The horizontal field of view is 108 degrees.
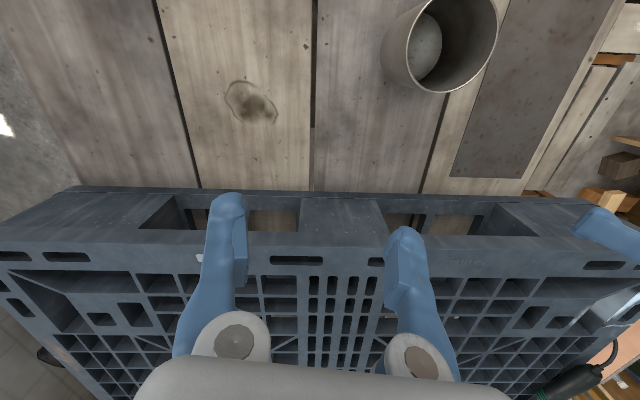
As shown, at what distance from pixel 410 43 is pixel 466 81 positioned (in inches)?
4.58

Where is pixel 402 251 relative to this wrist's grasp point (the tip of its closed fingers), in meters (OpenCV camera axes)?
(0.038, 0.010, -0.015)

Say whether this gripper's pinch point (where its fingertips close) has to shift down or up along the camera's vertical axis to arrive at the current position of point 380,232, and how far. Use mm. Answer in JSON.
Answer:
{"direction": "down", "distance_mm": 32}

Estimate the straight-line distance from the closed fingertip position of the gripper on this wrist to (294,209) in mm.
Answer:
298

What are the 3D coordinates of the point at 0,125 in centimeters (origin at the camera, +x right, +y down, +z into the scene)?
(-150.4, -35.1, 109.2)

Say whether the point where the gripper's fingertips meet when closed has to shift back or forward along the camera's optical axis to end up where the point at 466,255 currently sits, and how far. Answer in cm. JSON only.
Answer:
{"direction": "forward", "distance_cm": 18.3}

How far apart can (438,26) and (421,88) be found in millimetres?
135

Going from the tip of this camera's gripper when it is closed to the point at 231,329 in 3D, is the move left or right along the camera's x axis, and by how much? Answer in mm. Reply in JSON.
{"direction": "left", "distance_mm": 22}

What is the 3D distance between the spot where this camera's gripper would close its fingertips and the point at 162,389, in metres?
0.092

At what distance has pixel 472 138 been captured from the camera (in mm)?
375

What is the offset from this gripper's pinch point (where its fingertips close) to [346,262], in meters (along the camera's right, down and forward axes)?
(0.035, 0.069, 0.186)

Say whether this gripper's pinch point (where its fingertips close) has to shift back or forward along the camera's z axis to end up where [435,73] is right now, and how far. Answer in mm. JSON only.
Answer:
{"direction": "forward", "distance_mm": 189}

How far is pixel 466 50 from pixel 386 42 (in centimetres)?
9.0

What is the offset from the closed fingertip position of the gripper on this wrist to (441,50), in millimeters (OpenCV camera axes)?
(165, -216, 192)

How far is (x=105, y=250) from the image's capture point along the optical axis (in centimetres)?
29.1

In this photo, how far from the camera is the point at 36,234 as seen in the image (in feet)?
0.968

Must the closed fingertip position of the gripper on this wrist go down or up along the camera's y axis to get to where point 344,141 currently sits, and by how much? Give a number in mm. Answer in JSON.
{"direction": "up", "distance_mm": 109}

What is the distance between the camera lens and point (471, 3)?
0.738 feet

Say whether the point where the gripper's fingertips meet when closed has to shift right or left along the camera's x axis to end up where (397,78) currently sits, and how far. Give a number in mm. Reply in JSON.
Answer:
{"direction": "right", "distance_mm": 95}

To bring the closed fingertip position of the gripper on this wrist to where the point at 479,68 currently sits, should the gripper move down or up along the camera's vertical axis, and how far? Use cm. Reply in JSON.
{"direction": "up", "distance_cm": 14.7}
